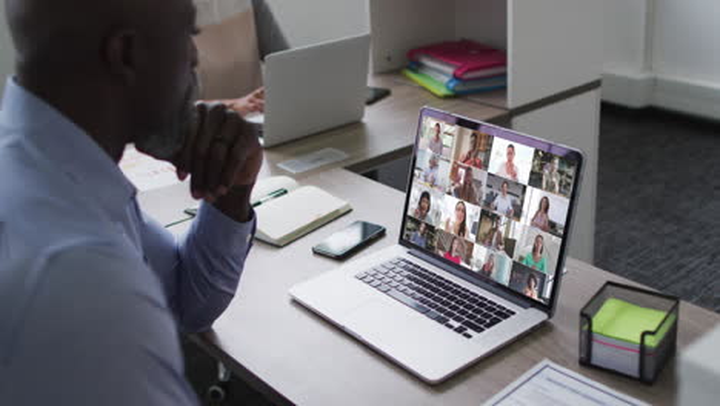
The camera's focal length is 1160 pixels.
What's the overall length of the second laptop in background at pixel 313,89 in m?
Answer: 0.30
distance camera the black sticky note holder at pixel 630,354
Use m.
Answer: 1.63
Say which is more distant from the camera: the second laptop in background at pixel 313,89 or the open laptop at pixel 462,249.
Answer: second laptop in background
